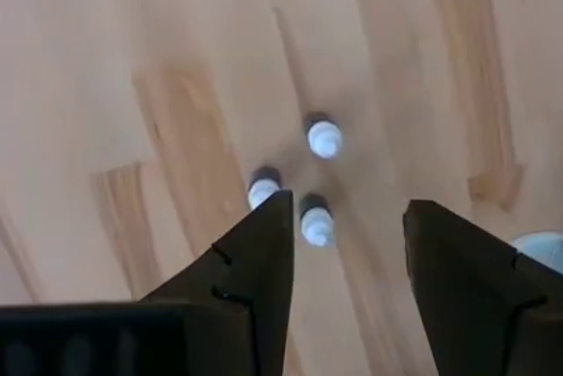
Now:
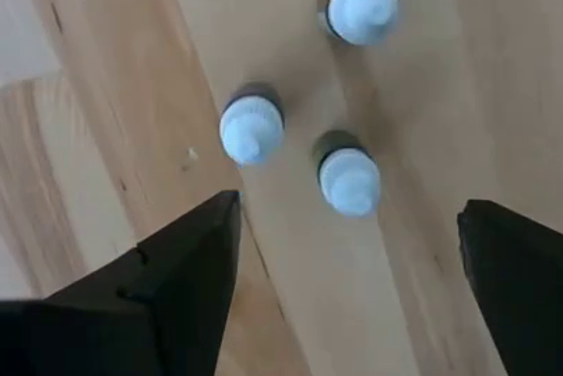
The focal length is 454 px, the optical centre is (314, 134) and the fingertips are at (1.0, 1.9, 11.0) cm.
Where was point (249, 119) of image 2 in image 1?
[264, 190]
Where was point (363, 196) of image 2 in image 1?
[323, 236]
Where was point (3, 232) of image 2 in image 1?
[115, 254]
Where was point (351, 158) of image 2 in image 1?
[318, 213]
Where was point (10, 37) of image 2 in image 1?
[130, 140]
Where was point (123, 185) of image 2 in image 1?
[186, 223]
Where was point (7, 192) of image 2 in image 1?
[120, 228]
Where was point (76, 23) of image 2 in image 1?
[167, 134]
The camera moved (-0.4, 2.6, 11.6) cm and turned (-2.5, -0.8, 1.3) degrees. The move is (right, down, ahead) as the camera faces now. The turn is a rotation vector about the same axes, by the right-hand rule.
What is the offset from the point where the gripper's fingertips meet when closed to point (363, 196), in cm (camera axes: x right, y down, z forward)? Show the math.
Same point in image 1: (323, 236)
Lens distortion: small
Corrected for the turn = (323, 236) rotated by (2.5, 0.8, -1.3) degrees = (331, 215)
Parallax in x = 331 - 363 = -32 px
Pixels from centre = 331 - 314 = 17 px
Depth = (focal length * move right - pixels from centre * move ahead) / parallax = (454 * (-0.4) - 17 * 11.6) / (-32) = (-181.6 - 197.2) / (-32) = -378.8 / (-32) = 11.8 cm
Right of the camera = (x - centre x) * depth / focal length = (363 - 314) * 11.8 / 454 = 1.3 cm
Down from the camera = (y - centre y) * depth / focal length = (196 - 134) * 11.8 / 454 = 1.6 cm
Offset = (right, down, depth) - fingertips = (1.3, 1.6, 11.8) - (1.0, 1.9, 11.0) = (0.3, -0.3, 0.8) cm
Between the fingers? maybe
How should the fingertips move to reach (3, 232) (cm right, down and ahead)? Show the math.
Same point in image 1: (115, 254)
Lens distortion: small
Corrected for the turn = (115, 254) rotated by (2.5, 0.8, -1.3) degrees = (127, 237)
Parallax in x = 127 - 3 = 124 px
Pixels from centre = 127 - 314 = -187 px
Depth = (focal length * move right - pixels from centre * move ahead) / parallax = (454 * (-0.4) - (-187) * 11.6) / 124 = (-181.6 - (-2169.2)) / 124 = 1987.6 / 124 = 16.0 cm
Right of the camera = (x - centre x) * depth / focal length = (3 - 314) * 16.0 / 454 = -11.0 cm
Down from the camera = (y - centre y) * depth / focal length = (232 - 134) * 16.0 / 454 = 3.5 cm
Offset = (right, down, depth) - fingertips = (-11.0, 3.5, 16.0) - (1.0, 1.9, 11.0) = (-12.0, 1.6, 5.0) cm
Between the fingers? no
